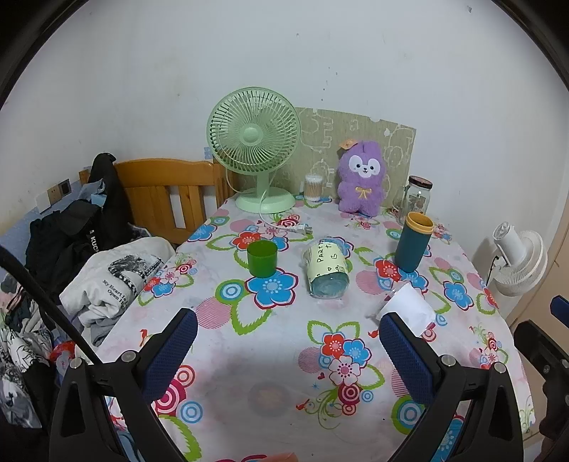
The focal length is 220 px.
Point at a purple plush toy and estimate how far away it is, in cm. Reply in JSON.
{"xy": [362, 166], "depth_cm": 55.6}
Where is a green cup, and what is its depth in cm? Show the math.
Position in the image: (261, 252)
Opposite edges: (262, 239), (262, 278)
Size in pixels = 278 - 239 = 39 px
True size ~ 6.8 cm
Depth = focal length * true size / size in pixels = 220 * 6.8 / 39 = 38.4 cm
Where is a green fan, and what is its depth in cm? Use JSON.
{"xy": [253, 127], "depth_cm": 41.9}
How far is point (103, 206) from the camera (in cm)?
61.4
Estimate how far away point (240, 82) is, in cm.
53.0
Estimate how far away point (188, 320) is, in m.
0.099
